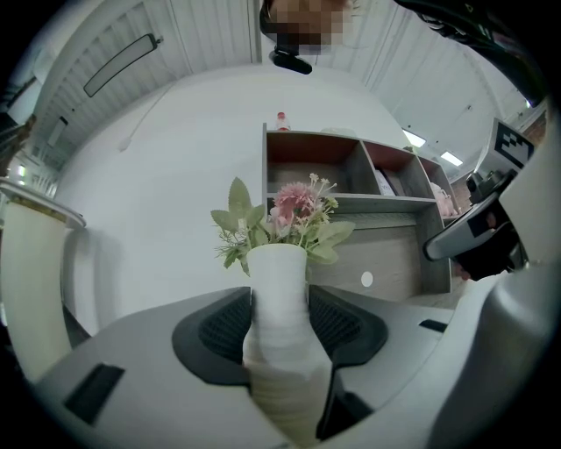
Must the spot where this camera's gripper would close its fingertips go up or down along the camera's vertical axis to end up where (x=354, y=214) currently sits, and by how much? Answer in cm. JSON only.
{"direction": "up", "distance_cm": 8.7}

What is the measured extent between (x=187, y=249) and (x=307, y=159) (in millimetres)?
534

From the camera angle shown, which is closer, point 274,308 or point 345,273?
point 274,308

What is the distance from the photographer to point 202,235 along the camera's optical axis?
392 mm

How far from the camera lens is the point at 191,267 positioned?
14.21 inches

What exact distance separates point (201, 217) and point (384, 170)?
0.790 m

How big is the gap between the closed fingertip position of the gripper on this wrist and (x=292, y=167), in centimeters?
45.3

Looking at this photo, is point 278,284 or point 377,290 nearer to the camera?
point 278,284

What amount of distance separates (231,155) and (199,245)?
14.53 inches

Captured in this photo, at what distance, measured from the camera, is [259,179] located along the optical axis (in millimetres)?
458

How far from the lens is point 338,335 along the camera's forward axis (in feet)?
0.197

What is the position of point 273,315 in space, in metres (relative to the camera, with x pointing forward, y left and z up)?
(0.084, 0.005, -0.065)

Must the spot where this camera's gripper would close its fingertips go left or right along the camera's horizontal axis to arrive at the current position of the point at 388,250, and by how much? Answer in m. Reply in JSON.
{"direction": "right", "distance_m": 0.382}

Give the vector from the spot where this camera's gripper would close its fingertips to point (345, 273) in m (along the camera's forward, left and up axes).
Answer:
(0.264, -0.194, -0.098)

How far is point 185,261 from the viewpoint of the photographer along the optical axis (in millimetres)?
365

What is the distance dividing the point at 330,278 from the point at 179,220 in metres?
0.541

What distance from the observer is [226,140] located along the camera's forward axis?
508 millimetres

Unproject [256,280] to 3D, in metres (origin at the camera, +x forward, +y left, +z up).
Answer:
(0.096, 0.019, -0.043)

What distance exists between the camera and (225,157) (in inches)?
18.92

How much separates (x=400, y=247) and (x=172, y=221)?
854mm

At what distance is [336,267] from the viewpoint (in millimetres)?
378

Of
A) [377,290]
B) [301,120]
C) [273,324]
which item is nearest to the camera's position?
[273,324]

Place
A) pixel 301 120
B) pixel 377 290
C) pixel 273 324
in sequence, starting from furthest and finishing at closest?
pixel 301 120
pixel 377 290
pixel 273 324

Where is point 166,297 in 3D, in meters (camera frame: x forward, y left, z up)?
(0.321, 0.373, -0.240)

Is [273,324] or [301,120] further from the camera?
[301,120]

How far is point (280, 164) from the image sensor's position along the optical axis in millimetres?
477

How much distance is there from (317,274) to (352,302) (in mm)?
338
